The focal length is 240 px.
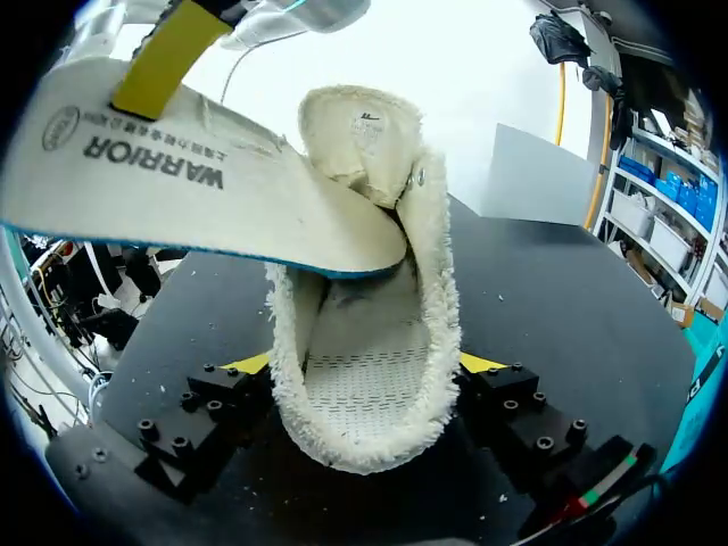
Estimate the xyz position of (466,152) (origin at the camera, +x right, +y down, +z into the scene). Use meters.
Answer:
(0.159, -0.185, 0.320)

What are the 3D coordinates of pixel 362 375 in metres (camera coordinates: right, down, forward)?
(-0.002, 0.050, 0.108)

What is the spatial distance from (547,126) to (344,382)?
1.977 metres

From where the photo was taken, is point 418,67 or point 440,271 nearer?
point 440,271

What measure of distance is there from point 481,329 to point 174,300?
241mm

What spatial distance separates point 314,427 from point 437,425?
0.129 ft

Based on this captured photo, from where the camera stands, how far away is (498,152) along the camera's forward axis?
0.258 meters

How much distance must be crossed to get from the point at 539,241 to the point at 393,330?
269 mm

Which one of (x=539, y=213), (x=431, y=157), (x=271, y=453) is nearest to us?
(x=271, y=453)

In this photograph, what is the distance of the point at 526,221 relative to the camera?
322mm

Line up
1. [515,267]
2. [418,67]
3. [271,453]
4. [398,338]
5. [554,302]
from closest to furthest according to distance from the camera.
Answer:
1. [271,453]
2. [398,338]
3. [554,302]
4. [515,267]
5. [418,67]

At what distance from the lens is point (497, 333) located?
0.464ft

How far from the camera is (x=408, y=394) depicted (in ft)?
0.324

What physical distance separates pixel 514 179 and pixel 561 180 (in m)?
0.120

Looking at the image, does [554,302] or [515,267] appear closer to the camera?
[554,302]

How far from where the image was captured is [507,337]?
0.138 metres

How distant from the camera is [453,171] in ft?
1.226

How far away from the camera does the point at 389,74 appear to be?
1022 millimetres

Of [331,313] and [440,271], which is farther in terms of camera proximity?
[331,313]

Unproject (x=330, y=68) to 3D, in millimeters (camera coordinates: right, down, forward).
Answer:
(-196, -1128, 973)

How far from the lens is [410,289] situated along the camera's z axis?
0.160 m

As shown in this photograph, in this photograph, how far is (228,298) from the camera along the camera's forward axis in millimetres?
162

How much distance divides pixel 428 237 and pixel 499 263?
0.156 m
